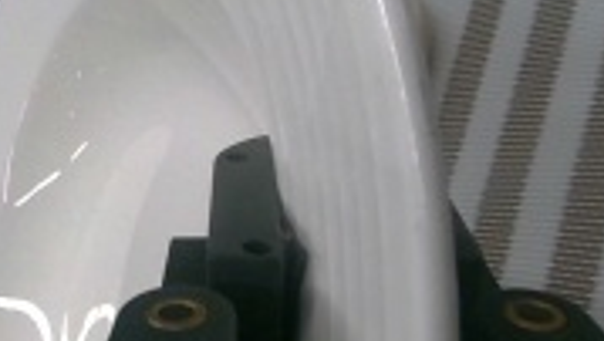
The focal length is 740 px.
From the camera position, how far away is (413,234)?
64 mm

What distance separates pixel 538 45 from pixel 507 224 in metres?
0.050

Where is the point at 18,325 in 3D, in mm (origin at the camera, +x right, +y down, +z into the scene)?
(-78, 43, 196)

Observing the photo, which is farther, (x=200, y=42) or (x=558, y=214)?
(x=558, y=214)

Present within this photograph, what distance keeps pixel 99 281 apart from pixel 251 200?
107 millimetres

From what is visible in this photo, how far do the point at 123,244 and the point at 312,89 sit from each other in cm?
10.8

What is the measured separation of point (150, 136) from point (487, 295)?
4.35 inches

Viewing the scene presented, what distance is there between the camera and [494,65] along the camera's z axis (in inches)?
8.09

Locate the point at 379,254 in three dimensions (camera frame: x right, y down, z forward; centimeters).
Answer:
(0.7, 0.8, 6.8)

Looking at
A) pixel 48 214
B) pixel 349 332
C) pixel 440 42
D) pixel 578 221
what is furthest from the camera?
pixel 440 42

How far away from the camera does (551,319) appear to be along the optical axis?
0.072 meters

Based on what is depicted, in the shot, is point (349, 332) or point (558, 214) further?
point (558, 214)

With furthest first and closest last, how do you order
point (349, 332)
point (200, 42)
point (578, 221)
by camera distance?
point (578, 221), point (200, 42), point (349, 332)

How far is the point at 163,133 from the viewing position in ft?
0.546

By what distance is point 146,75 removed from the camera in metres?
0.165

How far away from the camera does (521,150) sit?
188 mm

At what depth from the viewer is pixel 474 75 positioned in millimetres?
209

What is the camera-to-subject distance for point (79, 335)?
0.186 m

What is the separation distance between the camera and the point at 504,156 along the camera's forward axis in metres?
0.190

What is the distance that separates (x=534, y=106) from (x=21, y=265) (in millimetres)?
143

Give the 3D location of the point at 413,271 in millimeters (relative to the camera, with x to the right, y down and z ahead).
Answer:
(9, 9, 64)

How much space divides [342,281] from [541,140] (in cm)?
12.6

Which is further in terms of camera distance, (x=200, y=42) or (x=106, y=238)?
(x=106, y=238)
